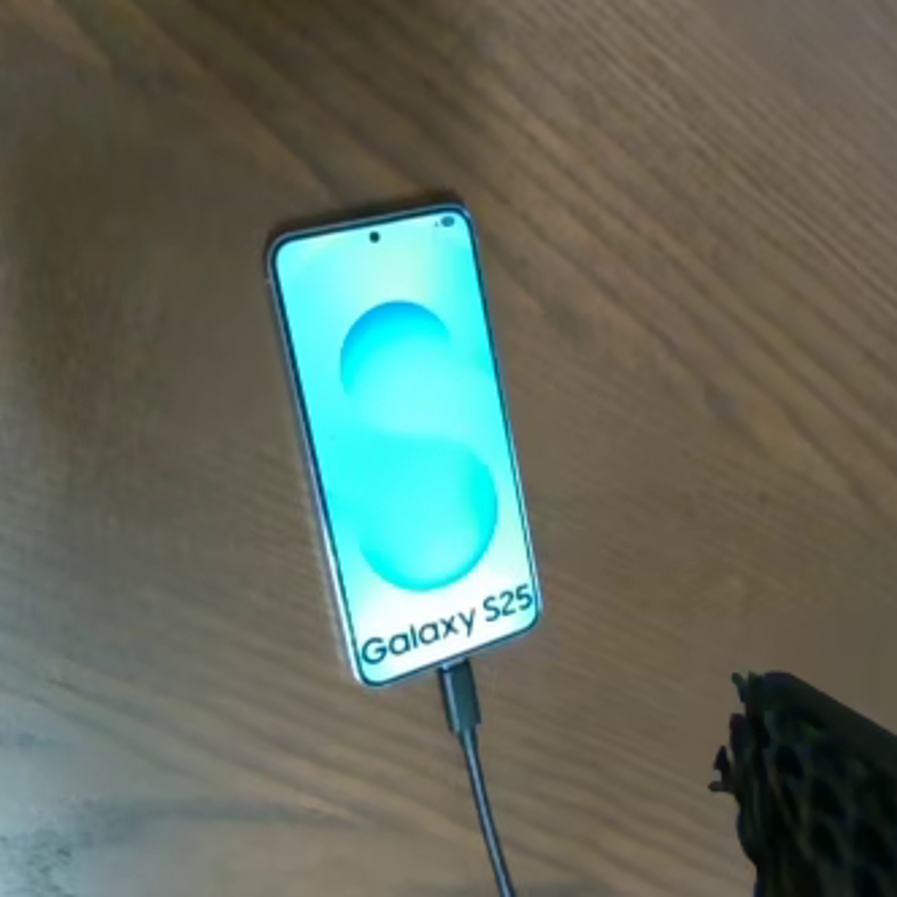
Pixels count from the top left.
Prompt: how big is the phone at (376, 276) lengthwise
Answer in a sentence.
Response: It comes to about 14.5 cm.

Prompt: Depth of the phone at (376, 276) from the viewer? Answer in a sentence.
Response: Its depth is about 27.1 cm.

